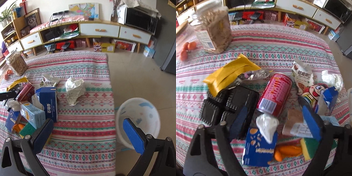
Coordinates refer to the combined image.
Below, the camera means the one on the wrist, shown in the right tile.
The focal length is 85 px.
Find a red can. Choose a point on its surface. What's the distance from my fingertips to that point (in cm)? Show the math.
Where the fingertips would meet: pixel (274, 105), depth ≈ 13.1 cm
Red can: pixel (275, 93), depth ≈ 14.3 cm
Ahead = object depth − fingertip depth = 14.3 − 13.1 = 1.2 cm
Right of the fingertips ≈ 0.2 cm
Down from the fingertips ≈ -1.8 cm
Straight-line distance = √(ahead² + right² + down²) = √(1.2² + 0.2² + (-1.8)²) = 2.2 cm
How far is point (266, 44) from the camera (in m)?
0.241
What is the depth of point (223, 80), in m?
0.124
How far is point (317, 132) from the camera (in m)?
0.066
